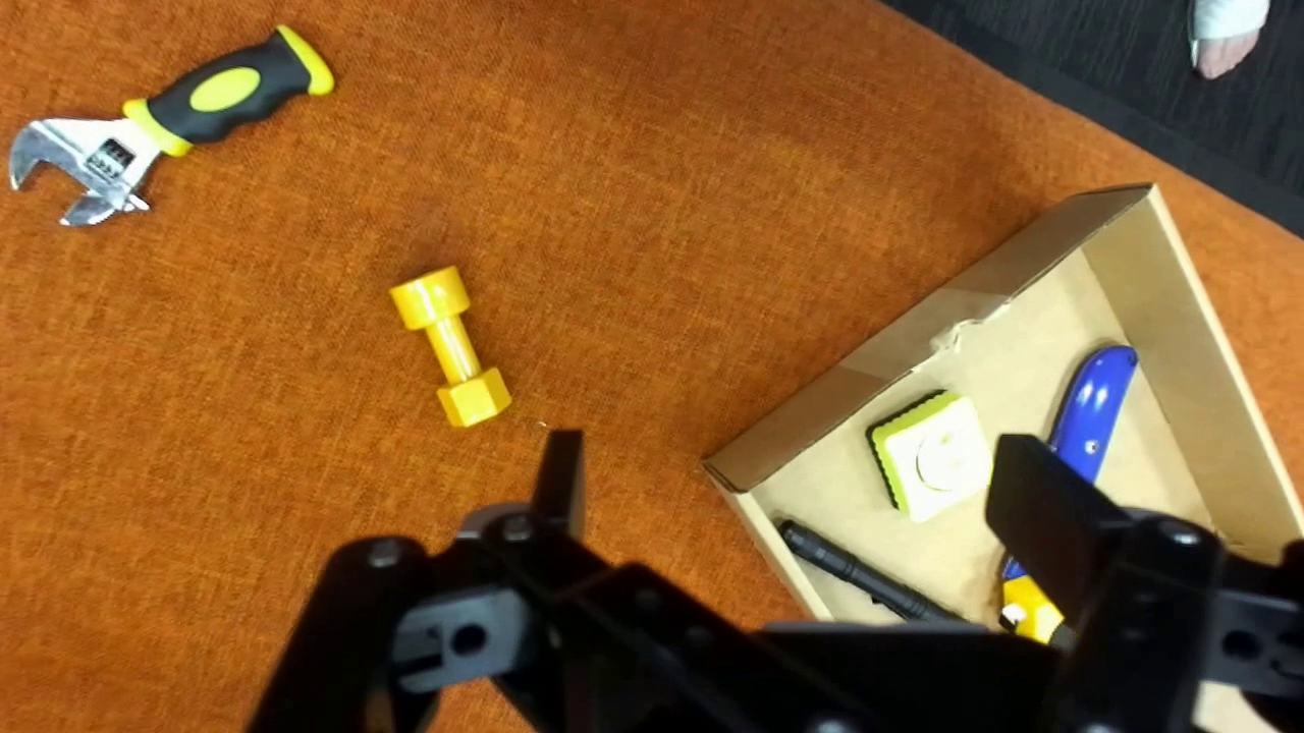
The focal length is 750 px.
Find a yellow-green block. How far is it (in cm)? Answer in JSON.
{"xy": [932, 456], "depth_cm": 37.7}
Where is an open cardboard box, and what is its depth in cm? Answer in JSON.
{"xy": [918, 347], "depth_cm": 34.7}
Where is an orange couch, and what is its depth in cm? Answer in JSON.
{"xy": [652, 233], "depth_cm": 35.7}
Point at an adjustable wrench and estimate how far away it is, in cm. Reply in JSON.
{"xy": [173, 121], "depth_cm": 29.8}
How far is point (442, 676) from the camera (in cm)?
11.5
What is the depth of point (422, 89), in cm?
32.8
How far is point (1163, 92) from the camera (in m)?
1.011
